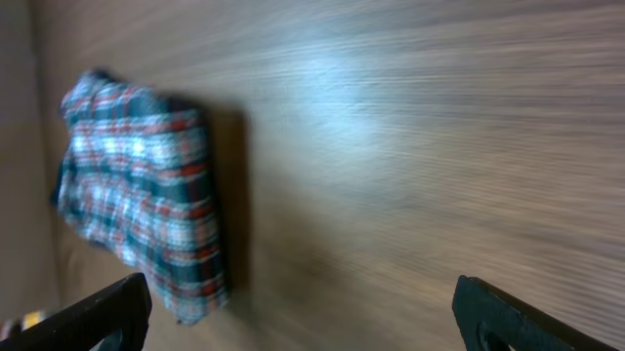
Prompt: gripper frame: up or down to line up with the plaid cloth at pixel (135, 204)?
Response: Down

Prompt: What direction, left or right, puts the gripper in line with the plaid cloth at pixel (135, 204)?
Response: Left

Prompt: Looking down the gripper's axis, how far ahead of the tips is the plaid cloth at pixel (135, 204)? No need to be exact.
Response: 23 centimeters

